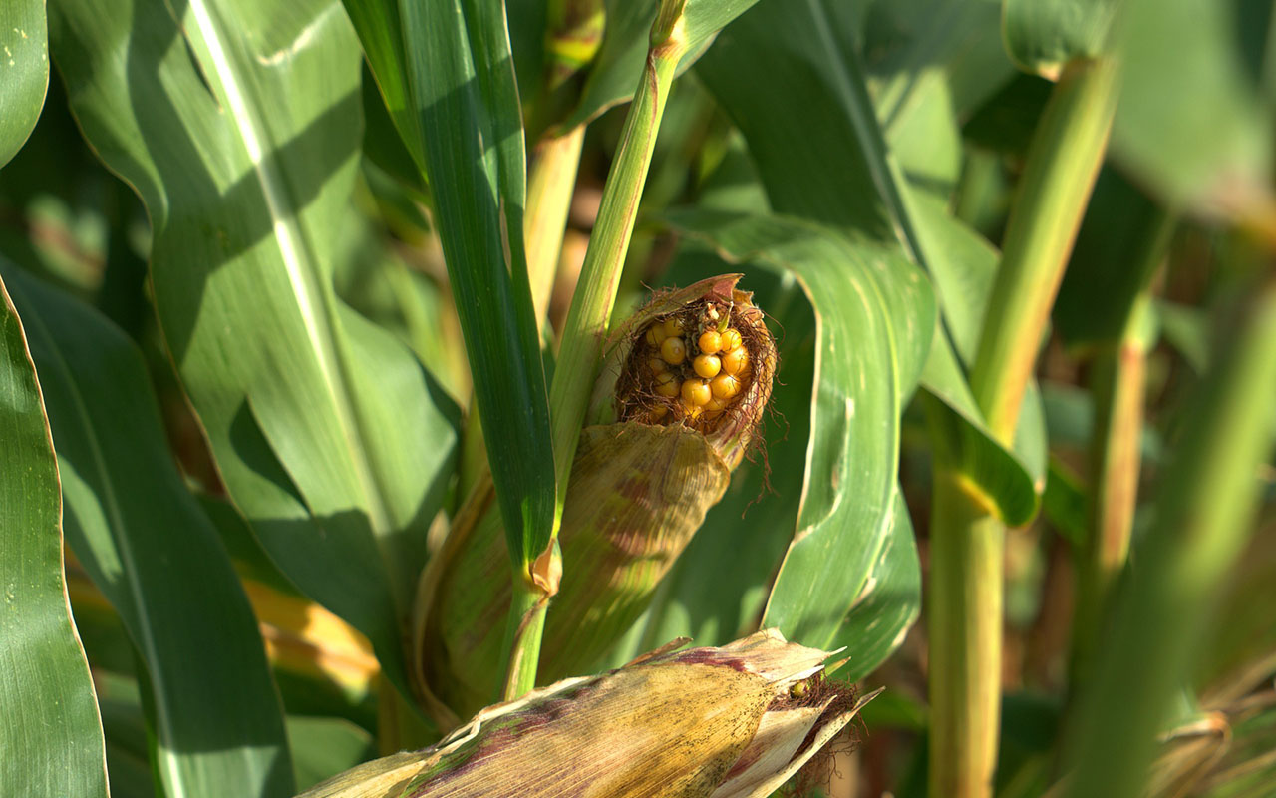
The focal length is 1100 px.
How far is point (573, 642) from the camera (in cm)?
38.0
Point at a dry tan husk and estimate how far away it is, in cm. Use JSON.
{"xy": [597, 524], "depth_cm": 35.2}
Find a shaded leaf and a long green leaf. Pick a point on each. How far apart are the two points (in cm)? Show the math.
Shaded leaf: at (865, 196), depth ≈ 50.3 cm
Long green leaf: at (842, 414), depth ≈ 38.8 cm
Gap across the image ≈ 10.3 cm
Depth gap = 50.3 - 38.8 = 11.5 cm
Straight-line distance = sqrt(gap across the image^2 + depth gap^2) = sqrt(10.3^2 + 11.5^2) = 15.4 cm
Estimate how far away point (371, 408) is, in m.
0.435
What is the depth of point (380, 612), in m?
0.420
